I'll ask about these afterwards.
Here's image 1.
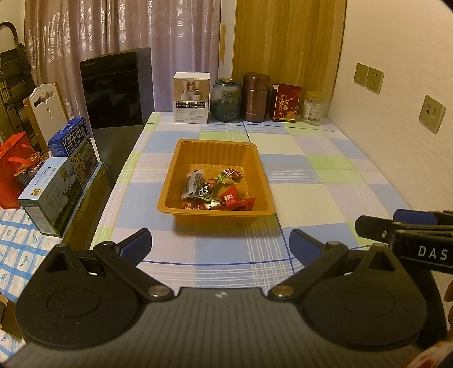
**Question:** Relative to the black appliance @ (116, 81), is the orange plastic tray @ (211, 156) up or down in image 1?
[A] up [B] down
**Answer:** [B]

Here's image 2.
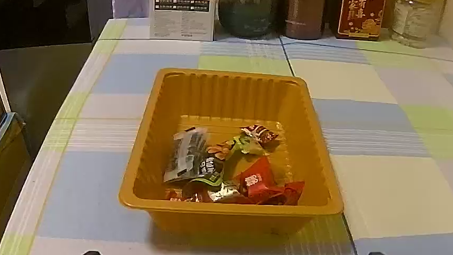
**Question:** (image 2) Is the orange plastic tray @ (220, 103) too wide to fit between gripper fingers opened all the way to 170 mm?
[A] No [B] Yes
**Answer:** [B]

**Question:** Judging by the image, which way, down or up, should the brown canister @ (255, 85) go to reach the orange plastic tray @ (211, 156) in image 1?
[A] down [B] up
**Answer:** [A]

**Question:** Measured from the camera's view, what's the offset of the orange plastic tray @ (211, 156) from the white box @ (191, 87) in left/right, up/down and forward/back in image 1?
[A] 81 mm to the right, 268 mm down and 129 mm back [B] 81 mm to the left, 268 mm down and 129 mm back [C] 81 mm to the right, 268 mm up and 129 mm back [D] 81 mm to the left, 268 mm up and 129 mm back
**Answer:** [A]

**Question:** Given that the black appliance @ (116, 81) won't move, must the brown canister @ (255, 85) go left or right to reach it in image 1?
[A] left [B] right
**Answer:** [A]

